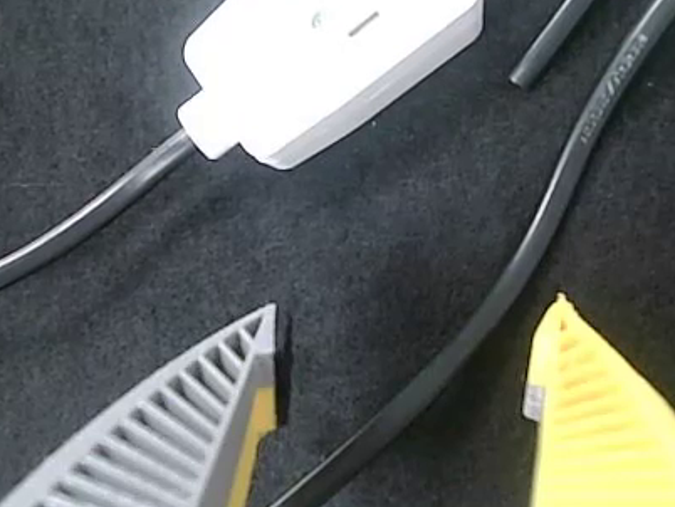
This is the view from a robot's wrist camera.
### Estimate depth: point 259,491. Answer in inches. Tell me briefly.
Point 259,491 lies at roughly 6 inches from the camera.

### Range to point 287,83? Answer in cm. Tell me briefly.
The depth of point 287,83 is 13 centimetres.

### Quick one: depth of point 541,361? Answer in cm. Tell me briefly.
The estimated depth of point 541,361 from the camera is 11 centimetres.

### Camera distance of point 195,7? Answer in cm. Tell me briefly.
Measured from the camera, point 195,7 is 16 centimetres away.

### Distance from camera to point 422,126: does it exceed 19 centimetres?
no

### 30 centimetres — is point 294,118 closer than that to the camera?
yes

